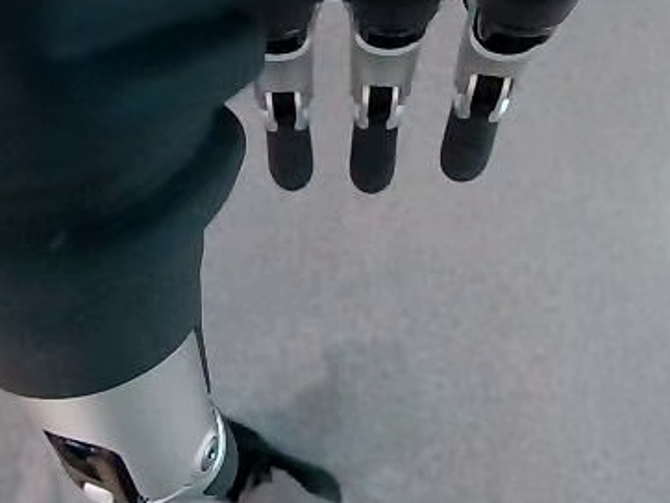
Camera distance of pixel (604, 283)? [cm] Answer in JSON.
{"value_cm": 61.5}
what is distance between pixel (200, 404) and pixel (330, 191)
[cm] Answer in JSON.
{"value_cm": 49.1}
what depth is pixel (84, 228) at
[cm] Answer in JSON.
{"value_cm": 8.4}
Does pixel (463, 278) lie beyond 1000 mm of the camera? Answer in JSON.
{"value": false}
